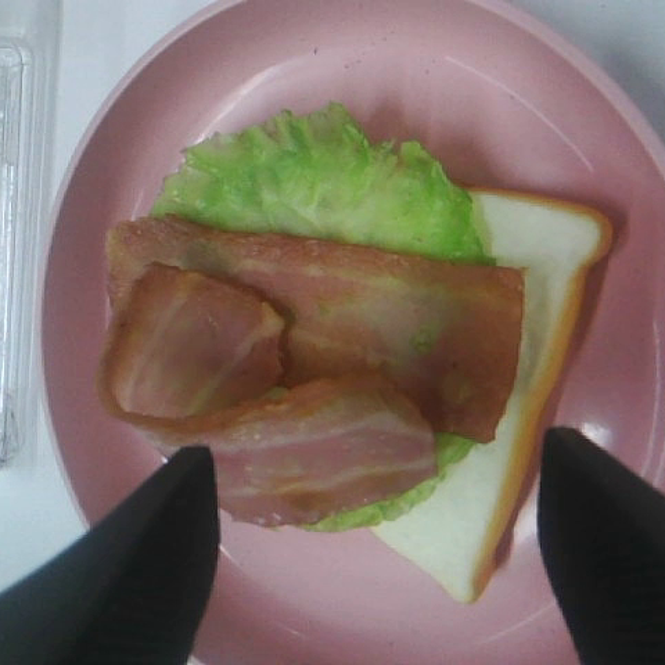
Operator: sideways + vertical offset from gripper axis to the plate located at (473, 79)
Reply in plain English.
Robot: 3.0 centimetres to the right and 6.3 centimetres up, then it's aligned.
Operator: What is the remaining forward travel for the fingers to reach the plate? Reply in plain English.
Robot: The plate: 9.1 centimetres.
